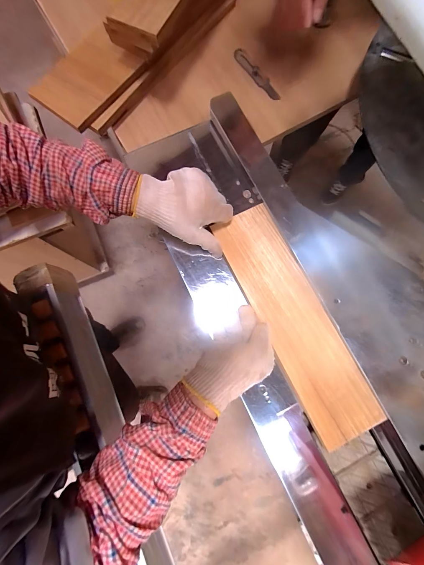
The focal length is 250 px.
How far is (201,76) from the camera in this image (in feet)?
1.89

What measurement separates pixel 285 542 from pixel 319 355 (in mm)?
1218

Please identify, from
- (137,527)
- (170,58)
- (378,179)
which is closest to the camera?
(137,527)

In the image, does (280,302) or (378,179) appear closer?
(280,302)

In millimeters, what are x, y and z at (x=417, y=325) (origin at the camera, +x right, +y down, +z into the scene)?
(312, 65, 373)

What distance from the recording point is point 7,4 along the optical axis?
1275 mm

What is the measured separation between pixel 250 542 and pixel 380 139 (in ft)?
4.89

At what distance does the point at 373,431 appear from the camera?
0.37 meters

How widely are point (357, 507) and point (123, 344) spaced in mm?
1114

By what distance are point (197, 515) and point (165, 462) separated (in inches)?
44.91

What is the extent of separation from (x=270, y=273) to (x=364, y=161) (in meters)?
1.17

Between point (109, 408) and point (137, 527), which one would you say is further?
point (109, 408)

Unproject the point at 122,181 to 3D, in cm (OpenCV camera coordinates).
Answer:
(-12.4, -13.9, 34.1)

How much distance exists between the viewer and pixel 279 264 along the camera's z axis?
0.40m

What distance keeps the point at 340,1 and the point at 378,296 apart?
0.67m

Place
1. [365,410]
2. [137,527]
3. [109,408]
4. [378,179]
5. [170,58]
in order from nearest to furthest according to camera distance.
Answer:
1. [137,527]
2. [365,410]
3. [109,408]
4. [170,58]
5. [378,179]

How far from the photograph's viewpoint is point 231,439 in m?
1.13

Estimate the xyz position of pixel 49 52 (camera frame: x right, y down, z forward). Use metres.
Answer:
(-0.887, -1.254, 1.340)

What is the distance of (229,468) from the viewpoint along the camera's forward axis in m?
1.12

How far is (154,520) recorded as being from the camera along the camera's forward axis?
0.27 meters

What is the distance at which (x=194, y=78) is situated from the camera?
0.57 m

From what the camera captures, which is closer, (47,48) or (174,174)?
(174,174)

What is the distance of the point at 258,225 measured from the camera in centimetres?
40.8
